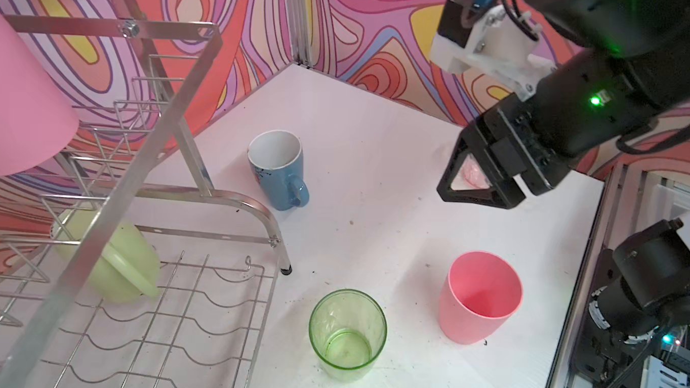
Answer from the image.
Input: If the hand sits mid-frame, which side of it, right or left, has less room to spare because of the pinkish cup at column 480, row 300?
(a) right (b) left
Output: a
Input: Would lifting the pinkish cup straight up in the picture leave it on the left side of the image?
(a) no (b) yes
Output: a
